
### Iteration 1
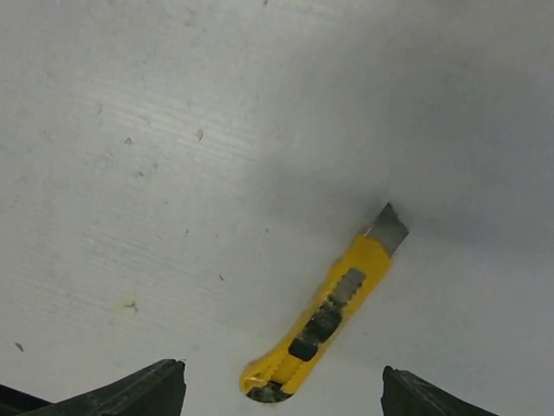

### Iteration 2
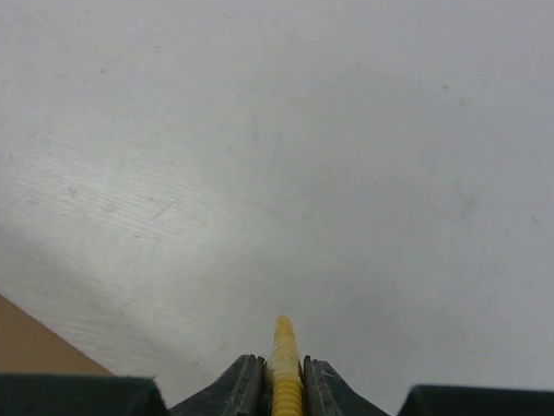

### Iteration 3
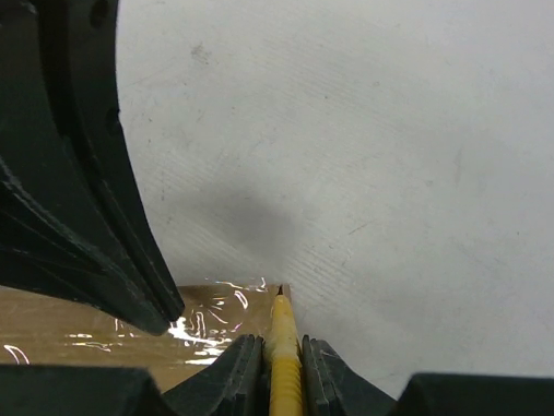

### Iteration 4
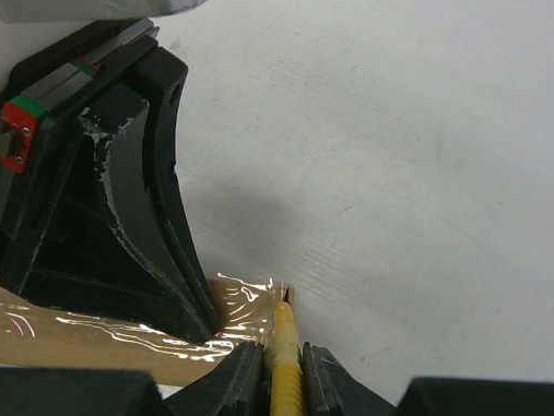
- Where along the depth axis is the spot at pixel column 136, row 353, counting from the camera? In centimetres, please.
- Approximately 23.9 cm
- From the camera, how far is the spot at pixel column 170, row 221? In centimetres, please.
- Approximately 16.7 cm
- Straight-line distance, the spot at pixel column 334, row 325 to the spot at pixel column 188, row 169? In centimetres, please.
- Approximately 14.4 cm
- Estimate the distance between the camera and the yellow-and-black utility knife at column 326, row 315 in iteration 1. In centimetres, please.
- Approximately 23.1 cm
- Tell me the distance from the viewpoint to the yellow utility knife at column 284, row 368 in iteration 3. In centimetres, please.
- Approximately 10.4 cm
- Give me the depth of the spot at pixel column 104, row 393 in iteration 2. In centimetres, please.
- Approximately 4.1 cm
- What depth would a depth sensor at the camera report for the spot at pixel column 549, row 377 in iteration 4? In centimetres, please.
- Approximately 26.4 cm
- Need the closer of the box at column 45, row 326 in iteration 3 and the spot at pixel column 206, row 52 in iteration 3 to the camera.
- The box at column 45, row 326 in iteration 3
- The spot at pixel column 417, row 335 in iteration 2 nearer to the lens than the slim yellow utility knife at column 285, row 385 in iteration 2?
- Nope
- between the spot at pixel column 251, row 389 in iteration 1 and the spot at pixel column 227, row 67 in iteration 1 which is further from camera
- The spot at pixel column 251, row 389 in iteration 1
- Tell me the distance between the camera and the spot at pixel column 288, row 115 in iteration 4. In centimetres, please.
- Approximately 30.1 cm
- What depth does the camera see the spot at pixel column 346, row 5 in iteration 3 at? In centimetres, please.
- Approximately 32.8 cm
